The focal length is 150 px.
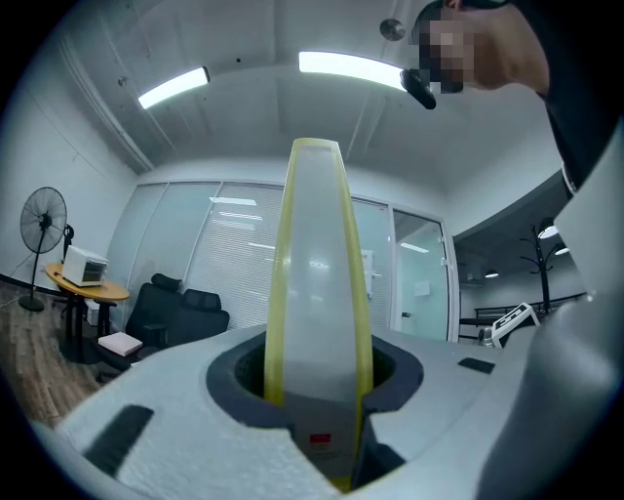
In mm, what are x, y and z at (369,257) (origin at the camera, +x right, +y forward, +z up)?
(603, 1495, -92)

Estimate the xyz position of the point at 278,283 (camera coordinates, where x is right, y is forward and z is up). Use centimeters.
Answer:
(-1.6, 6.7, -1.6)

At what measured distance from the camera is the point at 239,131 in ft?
6.552

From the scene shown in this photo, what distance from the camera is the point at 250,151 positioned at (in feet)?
6.301

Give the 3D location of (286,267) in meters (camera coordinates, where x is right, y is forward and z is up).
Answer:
(-0.013, 0.070, -0.009)

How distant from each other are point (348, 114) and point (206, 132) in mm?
2515

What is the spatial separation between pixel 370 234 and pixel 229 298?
161.9 cm

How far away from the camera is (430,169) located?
2.067 meters

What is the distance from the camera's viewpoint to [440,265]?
160.7 cm

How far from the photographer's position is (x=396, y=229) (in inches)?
66.64

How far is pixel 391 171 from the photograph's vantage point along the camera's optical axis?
195.2 cm

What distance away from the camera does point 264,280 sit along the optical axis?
1.352 m

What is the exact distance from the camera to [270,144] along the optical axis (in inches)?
78.47

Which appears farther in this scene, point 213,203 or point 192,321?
point 213,203

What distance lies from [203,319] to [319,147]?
147.7 centimetres

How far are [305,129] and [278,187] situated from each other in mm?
1213

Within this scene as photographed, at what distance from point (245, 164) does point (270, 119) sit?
89.6cm

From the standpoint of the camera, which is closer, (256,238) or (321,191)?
(321,191)

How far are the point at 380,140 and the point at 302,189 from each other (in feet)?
8.955

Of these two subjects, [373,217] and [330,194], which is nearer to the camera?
[330,194]

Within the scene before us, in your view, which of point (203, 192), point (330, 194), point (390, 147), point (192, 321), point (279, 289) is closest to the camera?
point (279, 289)

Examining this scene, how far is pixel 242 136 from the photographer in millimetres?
2055

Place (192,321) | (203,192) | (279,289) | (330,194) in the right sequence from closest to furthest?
(279,289) → (330,194) → (192,321) → (203,192)
